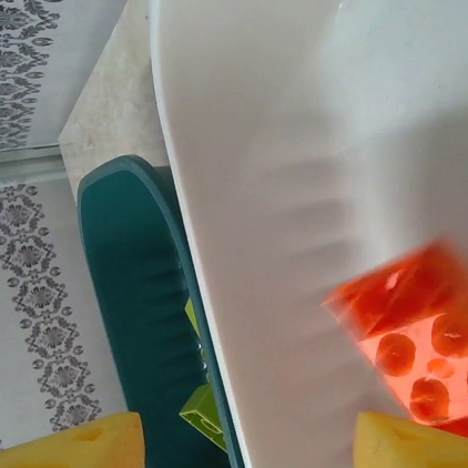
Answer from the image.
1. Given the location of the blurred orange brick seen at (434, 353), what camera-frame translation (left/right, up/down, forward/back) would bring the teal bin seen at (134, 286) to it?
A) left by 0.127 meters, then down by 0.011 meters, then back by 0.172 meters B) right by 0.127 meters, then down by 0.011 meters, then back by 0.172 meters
B
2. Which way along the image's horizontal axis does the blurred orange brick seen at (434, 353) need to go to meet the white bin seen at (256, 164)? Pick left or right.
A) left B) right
A
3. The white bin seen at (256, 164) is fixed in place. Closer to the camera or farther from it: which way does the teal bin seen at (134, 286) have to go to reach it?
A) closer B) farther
A
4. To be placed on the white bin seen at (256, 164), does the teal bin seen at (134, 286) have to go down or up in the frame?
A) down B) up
B
